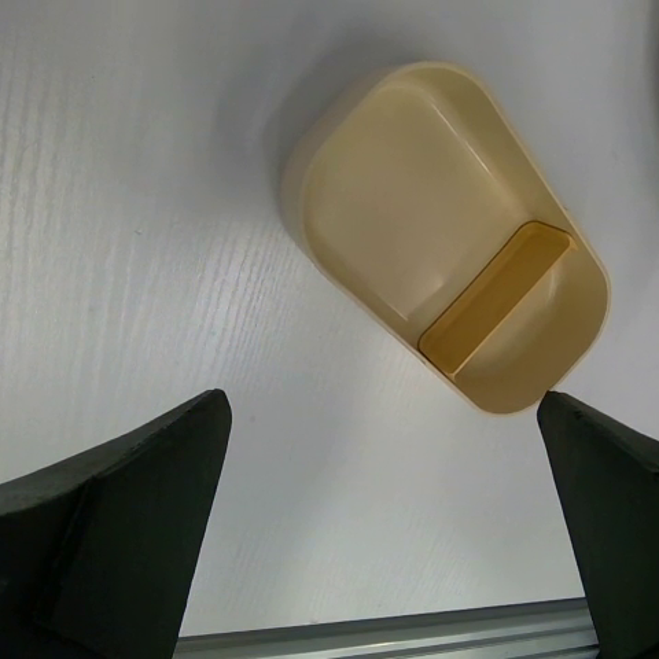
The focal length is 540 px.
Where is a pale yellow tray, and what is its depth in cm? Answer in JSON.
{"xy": [418, 202], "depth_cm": 26.8}
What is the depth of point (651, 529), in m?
0.089
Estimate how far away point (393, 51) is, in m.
0.237
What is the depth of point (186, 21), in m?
0.202
